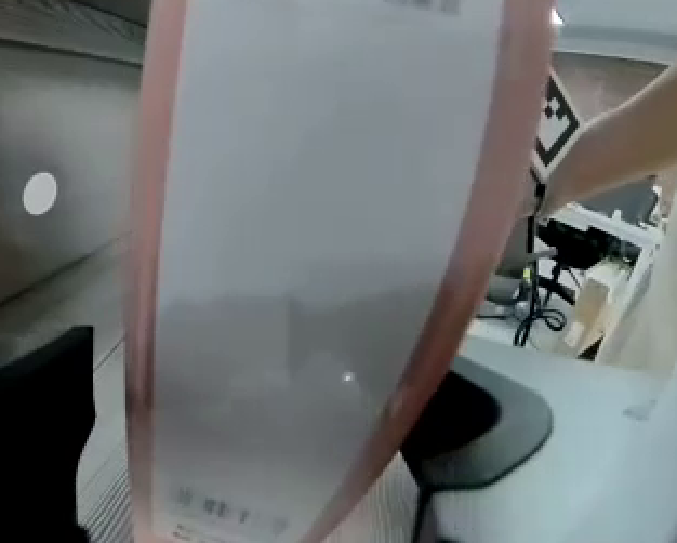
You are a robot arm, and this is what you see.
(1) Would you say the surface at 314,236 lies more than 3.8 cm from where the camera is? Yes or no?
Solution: Yes.
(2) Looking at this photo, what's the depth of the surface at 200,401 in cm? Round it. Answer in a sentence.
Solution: The image puts the surface at 200,401 at a depth of 9 cm.
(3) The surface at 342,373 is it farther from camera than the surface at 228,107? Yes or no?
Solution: Yes.
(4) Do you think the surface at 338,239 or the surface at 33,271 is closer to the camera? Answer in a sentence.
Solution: The surface at 338,239 and the surface at 33,271 differ in depth, and the closer of them is the surface at 338,239.
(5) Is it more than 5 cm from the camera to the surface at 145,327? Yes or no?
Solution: Yes.
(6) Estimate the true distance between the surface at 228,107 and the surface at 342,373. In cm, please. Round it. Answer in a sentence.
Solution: Measured point to point, the surface at 228,107 and the surface at 342,373 are 7 cm apart.
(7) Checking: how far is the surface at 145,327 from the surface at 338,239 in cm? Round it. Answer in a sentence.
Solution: A string stretched from the surface at 145,327 to the surface at 338,239 would measure 5 cm.
